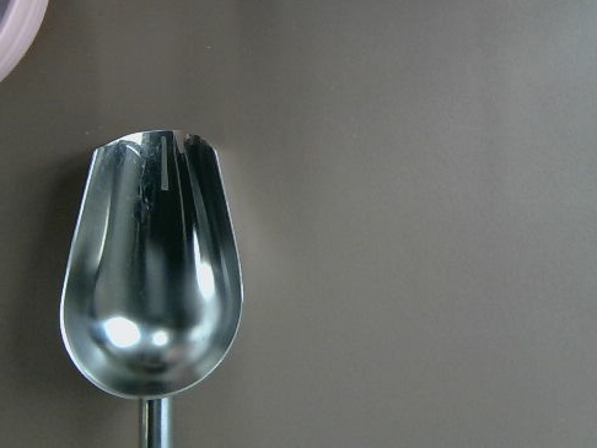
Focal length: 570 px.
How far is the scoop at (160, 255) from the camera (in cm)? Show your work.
Real size ~ 14.9 cm
Edge pixels: (134, 398), (183, 132)
Apparent size = sqrt((183 - 134)**2 + (398 - 132)**2) = 270 px
Depth = focal length * real size / apparent size = 570 * 14.9 / 270 = 31.5 cm
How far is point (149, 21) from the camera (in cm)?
34.5
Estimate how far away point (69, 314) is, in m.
0.31
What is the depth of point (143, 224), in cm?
32.6
